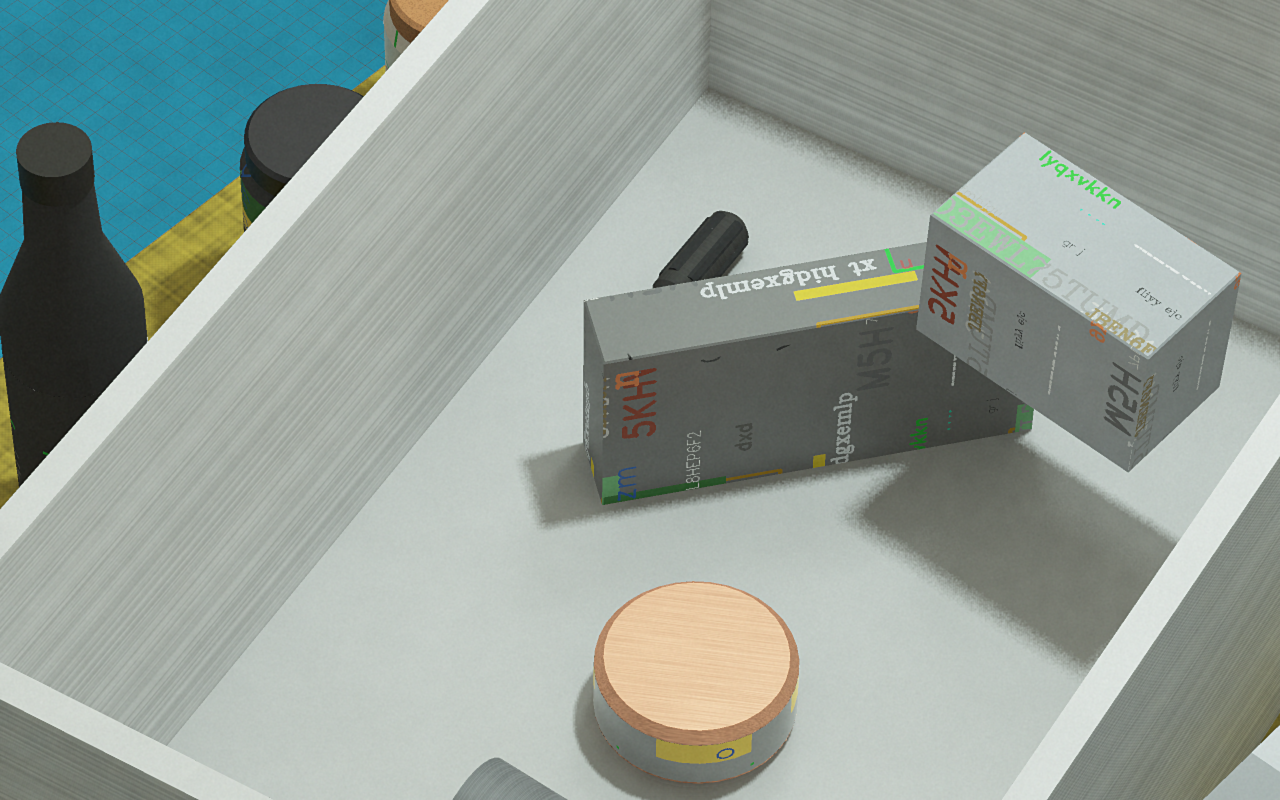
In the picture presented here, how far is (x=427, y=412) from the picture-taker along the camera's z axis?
2.269 m

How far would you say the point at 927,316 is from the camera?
217.9 cm

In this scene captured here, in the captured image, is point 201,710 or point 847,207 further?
point 847,207

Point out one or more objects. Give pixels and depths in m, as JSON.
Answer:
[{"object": "can", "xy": [695, 682], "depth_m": 2.144}, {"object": "screwdriver", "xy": [707, 251], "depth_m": 2.319}]

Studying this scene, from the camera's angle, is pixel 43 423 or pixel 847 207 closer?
pixel 43 423

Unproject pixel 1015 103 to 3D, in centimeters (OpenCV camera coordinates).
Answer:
(16.6, -13.1, 230.7)

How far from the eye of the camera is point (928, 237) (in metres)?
2.144

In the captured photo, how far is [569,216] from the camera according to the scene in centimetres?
232.4

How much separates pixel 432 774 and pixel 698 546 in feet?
0.541

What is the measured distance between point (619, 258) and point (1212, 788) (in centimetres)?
39.3

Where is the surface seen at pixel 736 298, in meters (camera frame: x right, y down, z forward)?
(0.041, -0.043, 2.202)

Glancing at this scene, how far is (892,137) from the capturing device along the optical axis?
236.7 cm

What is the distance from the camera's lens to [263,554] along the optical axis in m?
2.171

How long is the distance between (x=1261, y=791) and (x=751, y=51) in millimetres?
754

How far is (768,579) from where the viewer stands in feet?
7.297

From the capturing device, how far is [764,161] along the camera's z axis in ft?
7.819

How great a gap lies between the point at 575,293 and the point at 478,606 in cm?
18.3
